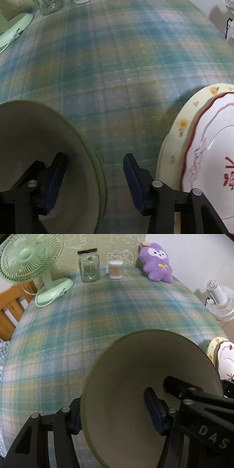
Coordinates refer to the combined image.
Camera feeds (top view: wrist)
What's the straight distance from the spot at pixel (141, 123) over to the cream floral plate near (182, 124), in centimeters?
approximately 5.8 cm

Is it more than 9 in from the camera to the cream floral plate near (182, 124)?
no

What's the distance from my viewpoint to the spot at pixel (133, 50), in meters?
approximately 0.214 m

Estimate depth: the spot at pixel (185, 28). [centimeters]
approximately 22.8 cm

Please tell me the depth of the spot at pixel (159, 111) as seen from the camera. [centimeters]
approximately 17.6 cm

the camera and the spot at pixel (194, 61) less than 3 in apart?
no

